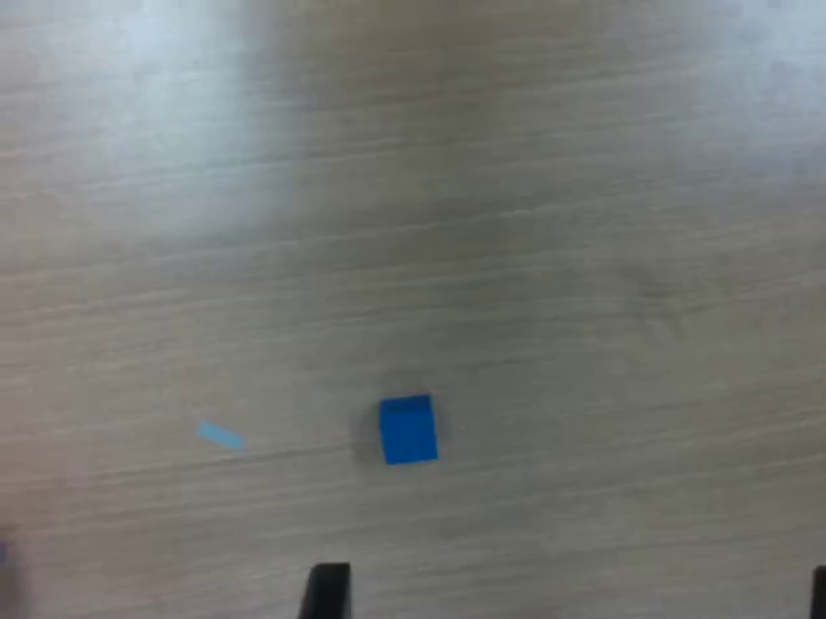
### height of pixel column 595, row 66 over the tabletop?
It's 0.0 cm up.

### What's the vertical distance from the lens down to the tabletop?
It's 38.0 cm up.

